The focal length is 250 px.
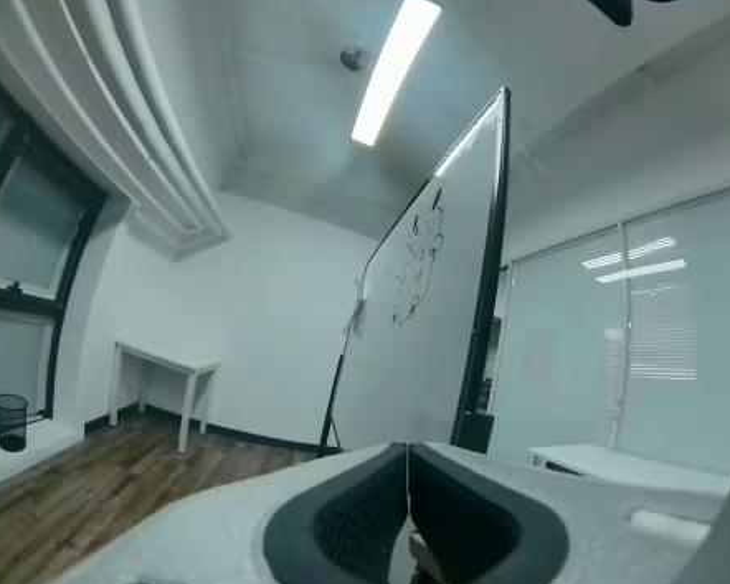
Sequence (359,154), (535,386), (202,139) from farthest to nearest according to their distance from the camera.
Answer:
(359,154) → (202,139) → (535,386)

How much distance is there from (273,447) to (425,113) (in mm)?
3911

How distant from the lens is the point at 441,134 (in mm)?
2508

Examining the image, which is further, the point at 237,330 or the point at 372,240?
the point at 372,240

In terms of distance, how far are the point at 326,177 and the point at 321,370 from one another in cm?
245.6

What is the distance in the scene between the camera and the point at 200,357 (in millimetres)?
2355

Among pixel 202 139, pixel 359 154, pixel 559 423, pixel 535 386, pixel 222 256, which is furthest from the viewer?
pixel 359 154

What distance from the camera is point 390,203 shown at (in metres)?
3.42

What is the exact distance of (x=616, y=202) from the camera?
1.39 metres

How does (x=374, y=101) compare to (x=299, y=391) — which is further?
(x=299, y=391)

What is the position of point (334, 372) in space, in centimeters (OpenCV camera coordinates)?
(-36.0, 89.5, 273.5)

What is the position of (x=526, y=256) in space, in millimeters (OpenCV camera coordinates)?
(1615, -404, 2223)

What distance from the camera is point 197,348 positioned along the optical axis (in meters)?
2.46

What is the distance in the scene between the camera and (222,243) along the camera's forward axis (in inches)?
107.86

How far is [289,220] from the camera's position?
297.5 cm

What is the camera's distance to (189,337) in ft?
8.06

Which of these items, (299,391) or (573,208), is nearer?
(573,208)

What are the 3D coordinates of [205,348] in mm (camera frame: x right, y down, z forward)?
(-1726, 563, 2475)

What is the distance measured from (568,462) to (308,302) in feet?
8.78

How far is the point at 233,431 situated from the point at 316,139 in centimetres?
348.8

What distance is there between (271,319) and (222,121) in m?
2.19

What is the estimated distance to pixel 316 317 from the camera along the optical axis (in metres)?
2.81

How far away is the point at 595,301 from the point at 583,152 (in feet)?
5.28
